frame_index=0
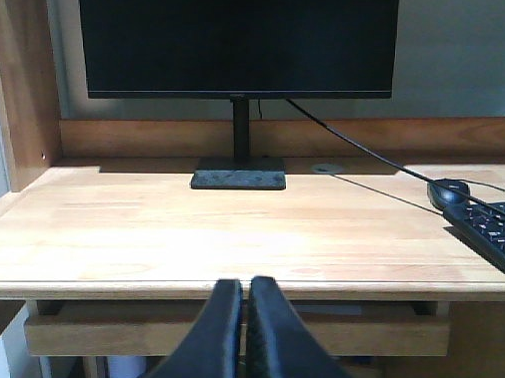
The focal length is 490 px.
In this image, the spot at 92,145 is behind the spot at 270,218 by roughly 315mm.
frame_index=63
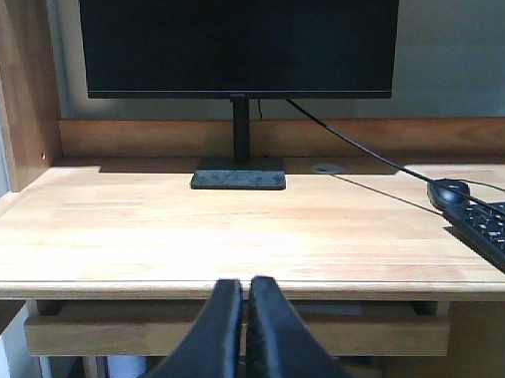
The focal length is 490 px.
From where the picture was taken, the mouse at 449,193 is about 769mm away.
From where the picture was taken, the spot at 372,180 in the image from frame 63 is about 920mm away.
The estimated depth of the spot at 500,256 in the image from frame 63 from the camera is 598mm.
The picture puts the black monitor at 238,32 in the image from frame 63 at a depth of 827mm.
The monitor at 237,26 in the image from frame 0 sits 823mm from the camera.
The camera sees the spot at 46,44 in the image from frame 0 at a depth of 930mm.
